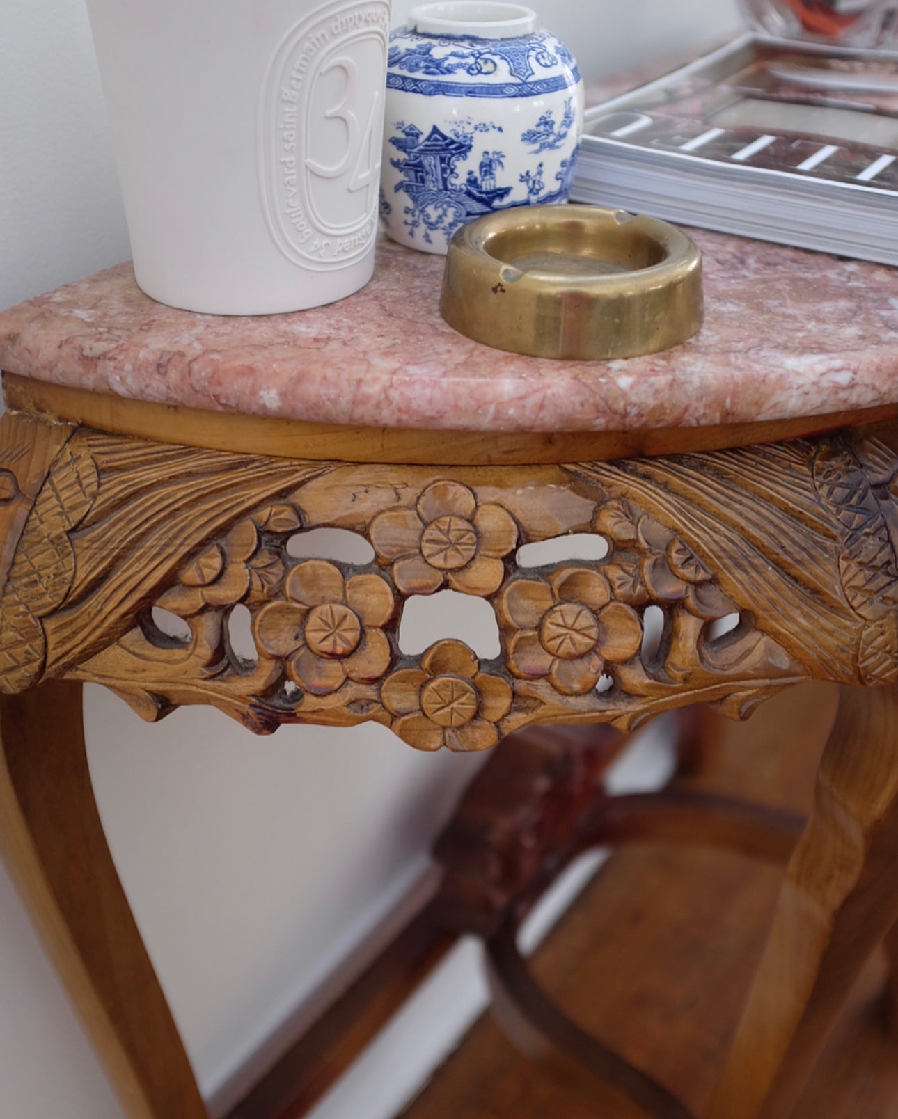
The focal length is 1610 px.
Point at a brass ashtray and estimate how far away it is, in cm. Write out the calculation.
Pixel: (572, 283)
Endpoints: (445, 276), (700, 288)
Size in pixels = sqrt((700 - 445)^2 + (288 - 276)^2) = 255 px
Real size: about 10.0 cm
Distance = focal length * real size / size in pixels = 1610 * 10.0 / 255 = 63.1 cm
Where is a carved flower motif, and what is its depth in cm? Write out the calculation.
Pixel: (445, 542)
Endpoints: (371, 541), (516, 542)
Size in pixels = sqrt((516 - 371)^2 + (542 - 541)^2) = 145 px
Real size: about 5.5 cm
Distance = focal length * real size / size in pixels = 1610 * 5.5 / 145 = 61.1 cm
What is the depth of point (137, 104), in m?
0.618
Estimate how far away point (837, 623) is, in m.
0.624
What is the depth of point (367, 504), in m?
0.619
